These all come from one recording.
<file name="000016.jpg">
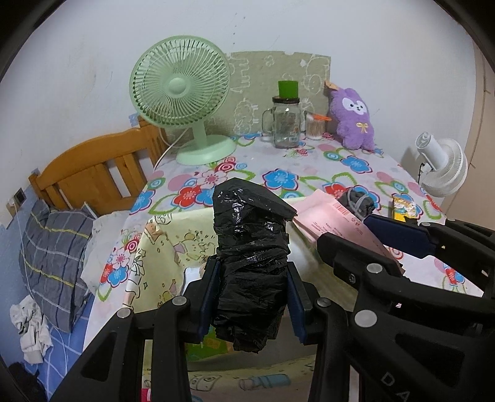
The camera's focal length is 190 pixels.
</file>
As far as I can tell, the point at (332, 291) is 5 in from the camera.
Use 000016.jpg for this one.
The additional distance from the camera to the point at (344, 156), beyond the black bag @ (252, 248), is 13 in.
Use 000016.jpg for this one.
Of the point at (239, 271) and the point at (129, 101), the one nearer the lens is the point at (239, 271).
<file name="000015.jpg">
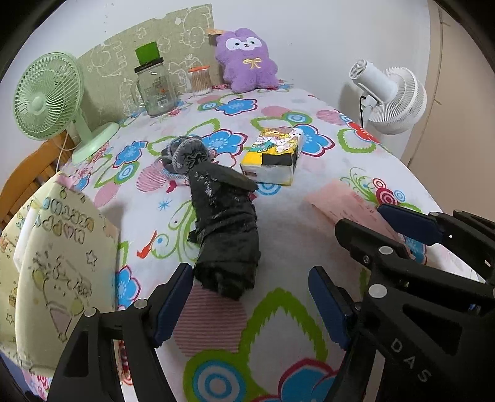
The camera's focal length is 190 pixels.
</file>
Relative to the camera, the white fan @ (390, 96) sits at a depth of 16 in.
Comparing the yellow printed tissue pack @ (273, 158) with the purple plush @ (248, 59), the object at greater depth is the purple plush.
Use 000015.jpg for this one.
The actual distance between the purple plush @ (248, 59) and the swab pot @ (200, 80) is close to 5 in.
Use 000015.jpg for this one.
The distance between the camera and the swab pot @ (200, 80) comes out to 15 in.
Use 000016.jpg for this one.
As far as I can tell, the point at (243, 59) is 17 in from the camera.
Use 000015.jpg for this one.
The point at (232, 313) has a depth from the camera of 5 in.
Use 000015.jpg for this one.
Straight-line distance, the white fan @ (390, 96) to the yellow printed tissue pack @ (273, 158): 23 in.
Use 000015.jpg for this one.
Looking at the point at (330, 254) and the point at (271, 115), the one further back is the point at (271, 115).
